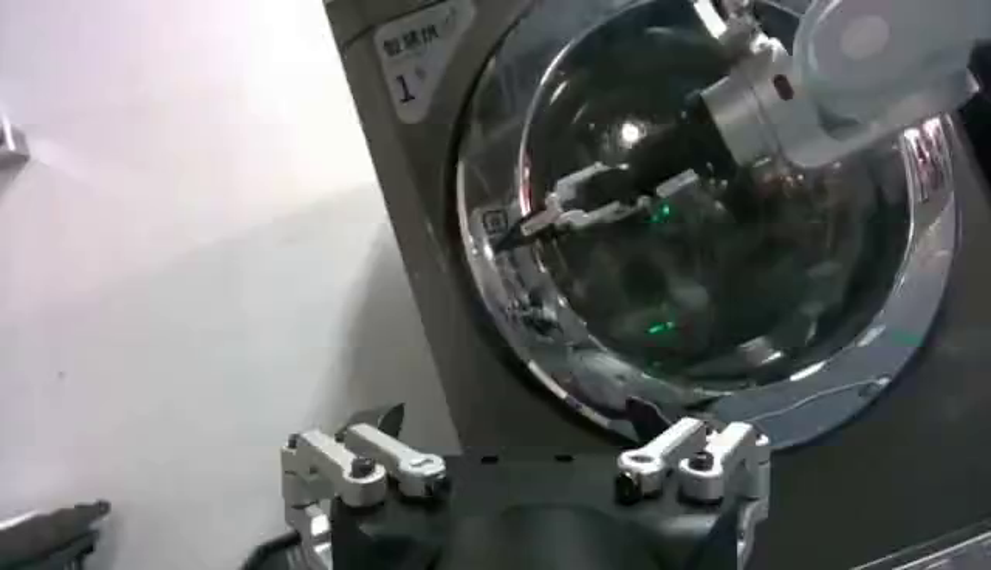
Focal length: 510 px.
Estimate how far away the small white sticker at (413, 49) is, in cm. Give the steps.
Actual size ~ 9.8 cm
Edges: (376, 31), (447, 66)
Apparent size = sqrt((447 - 376)**2 + (66 - 31)**2) = 79 px
Distance from the camera = focal length * actual size / apparent size = 510 * 9.8 / 79 = 63.3 cm
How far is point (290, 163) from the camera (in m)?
1.529
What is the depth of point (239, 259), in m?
1.464
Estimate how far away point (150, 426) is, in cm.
135.8
